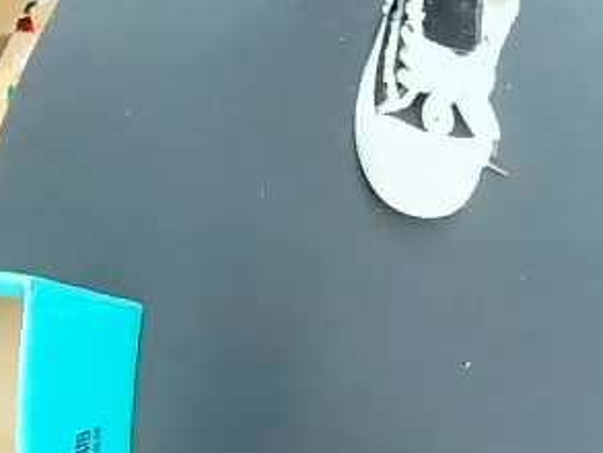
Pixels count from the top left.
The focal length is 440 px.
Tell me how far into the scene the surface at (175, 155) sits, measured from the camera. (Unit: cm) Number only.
34.4
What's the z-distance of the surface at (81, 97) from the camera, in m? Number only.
0.367
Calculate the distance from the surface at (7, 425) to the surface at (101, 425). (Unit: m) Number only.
0.145
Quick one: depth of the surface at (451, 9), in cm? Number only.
27.5
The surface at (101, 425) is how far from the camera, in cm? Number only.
24.4
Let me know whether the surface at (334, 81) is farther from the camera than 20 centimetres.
yes
